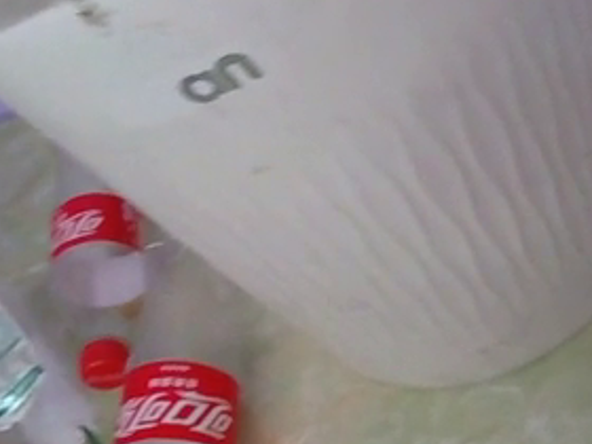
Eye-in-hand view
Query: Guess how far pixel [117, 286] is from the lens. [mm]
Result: 559 mm
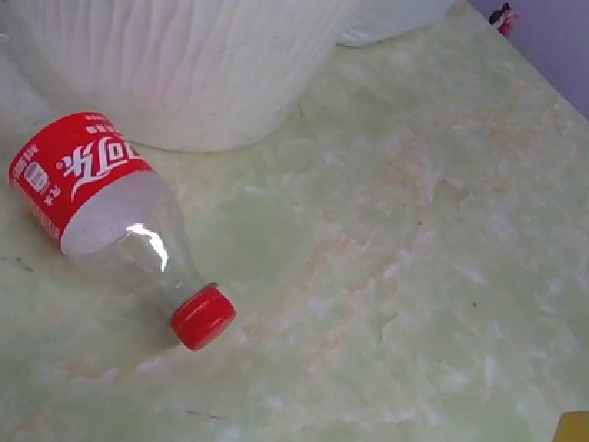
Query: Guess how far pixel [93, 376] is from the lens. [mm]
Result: 266 mm
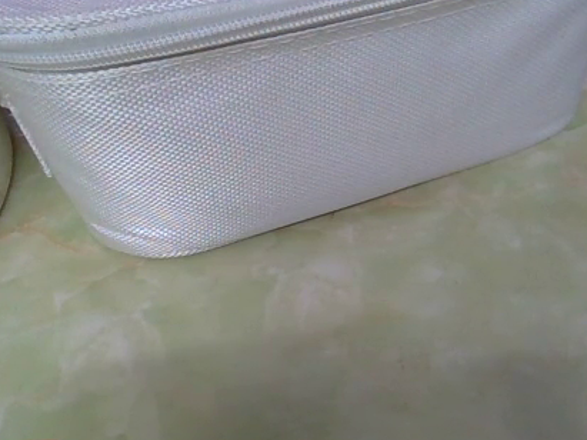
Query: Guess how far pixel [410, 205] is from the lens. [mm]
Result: 217 mm
